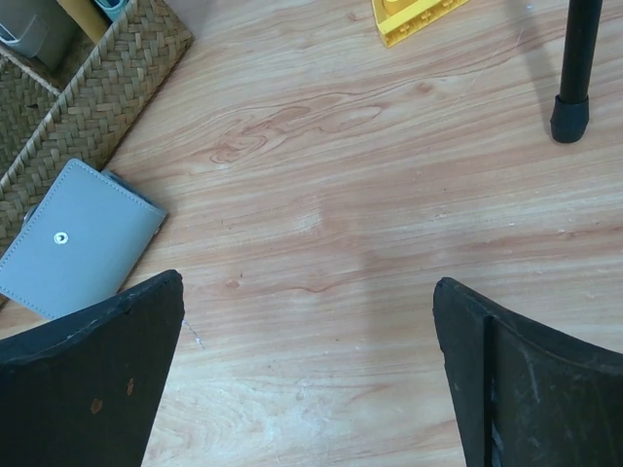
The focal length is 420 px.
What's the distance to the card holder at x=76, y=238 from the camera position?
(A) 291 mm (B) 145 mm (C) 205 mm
(A)
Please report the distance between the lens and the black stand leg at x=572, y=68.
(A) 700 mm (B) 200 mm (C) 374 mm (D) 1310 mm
(B)
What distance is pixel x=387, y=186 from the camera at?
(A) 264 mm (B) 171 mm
(A)
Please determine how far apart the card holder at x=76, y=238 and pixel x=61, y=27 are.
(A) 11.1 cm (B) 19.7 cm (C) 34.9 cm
(B)
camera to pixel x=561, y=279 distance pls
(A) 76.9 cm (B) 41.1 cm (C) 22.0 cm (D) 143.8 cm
(C)
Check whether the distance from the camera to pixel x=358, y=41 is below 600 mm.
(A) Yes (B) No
(A)
